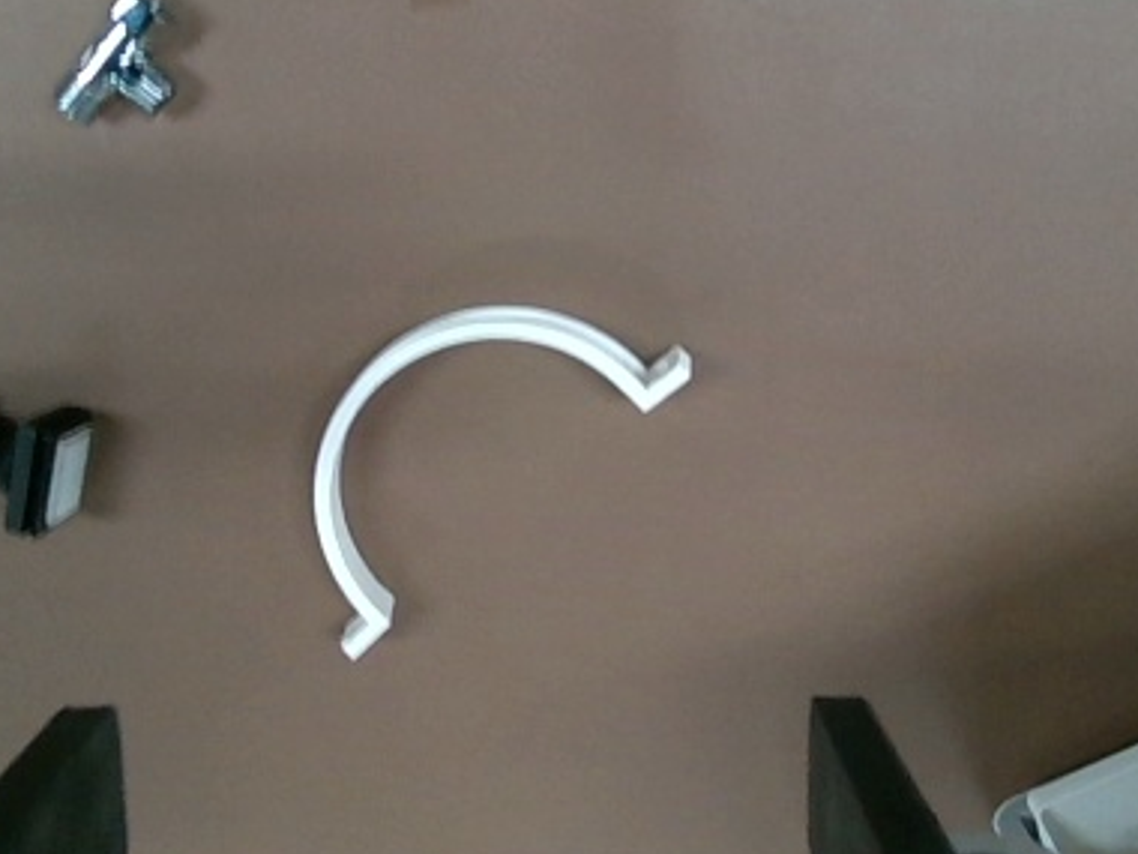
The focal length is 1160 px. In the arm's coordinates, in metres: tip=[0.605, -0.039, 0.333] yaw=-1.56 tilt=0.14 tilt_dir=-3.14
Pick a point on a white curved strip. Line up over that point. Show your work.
White curved strip: at (567, 334)
Going straight down, the gripper lands at: (522, 252)
Gap right in the picture ~ 0.019 m
Gap up in the picture ~ -0.031 m
Picture right, in the arm's axes = (cos(yaw), sin(yaw)) = (cos(-1.56), sin(-1.56)) = (0.011, -1.000)
Picture up, in the arm's axes = (-sin(yaw), cos(yaw)) = (1.000, 0.011)
Move = gap right * picture right + gap up * picture up = 0.019 * (0.011, -1.000) + (-0.031) * (1.000, 0.011) = (-0.031, -0.019) m
Target = tip + move = (0.605, -0.039) + (-0.031, -0.019) = (0.574, -0.058) m
Length of the move = sqrt((-0.031)**2 + (-0.019)**2) = 0.036 m
Already lined up (within 0.02 m)? 0.036 >= 0.02, so no
